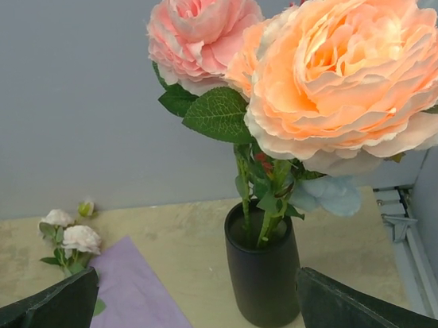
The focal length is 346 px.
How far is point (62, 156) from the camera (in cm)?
60.9
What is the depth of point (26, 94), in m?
0.51
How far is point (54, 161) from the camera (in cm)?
61.9
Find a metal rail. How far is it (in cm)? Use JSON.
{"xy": [419, 258], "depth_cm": 53.1}
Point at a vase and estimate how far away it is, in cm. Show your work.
Position in the image: (262, 274)
Edge pixels: (229, 270), (299, 258)
Size in pixels = √((299 − 229)² + (270 − 258)²) = 71 px
Real size ≈ 8.1 cm
Distance from the camera = focal length × real size / size in pixels = 346 × 8.1 / 71 = 39.5 cm
